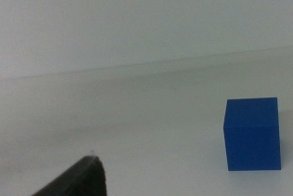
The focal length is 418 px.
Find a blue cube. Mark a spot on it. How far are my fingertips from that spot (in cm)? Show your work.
Where the fingertips would meet: pixel (230, 191), depth ≈ 11.9 cm
Blue cube: pixel (252, 135), depth ≈ 37.0 cm
Ahead = object depth - fingertip depth = 37.0 - 11.9 = 25.1 cm
Right of the fingertips ≈ 3.5 cm
Down from the fingertips ≈ 1.8 cm
Distance = √(ahead² + right² + down²) = √(25.1² + 3.5² + 1.8²) = 25.4 cm
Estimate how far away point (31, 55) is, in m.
0.634
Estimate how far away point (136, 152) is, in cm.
44.1
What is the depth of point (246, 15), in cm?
61.4
